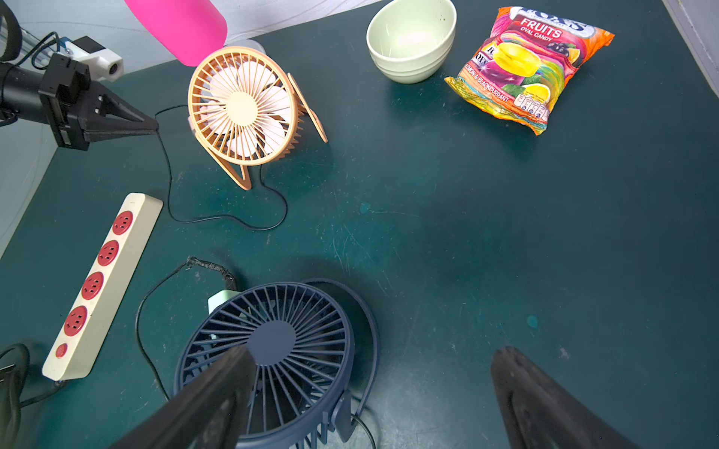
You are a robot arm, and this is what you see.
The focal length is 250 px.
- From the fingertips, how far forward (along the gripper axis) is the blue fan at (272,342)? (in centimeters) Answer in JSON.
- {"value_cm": 8}
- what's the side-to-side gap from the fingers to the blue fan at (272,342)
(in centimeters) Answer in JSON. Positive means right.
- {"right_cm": -8}
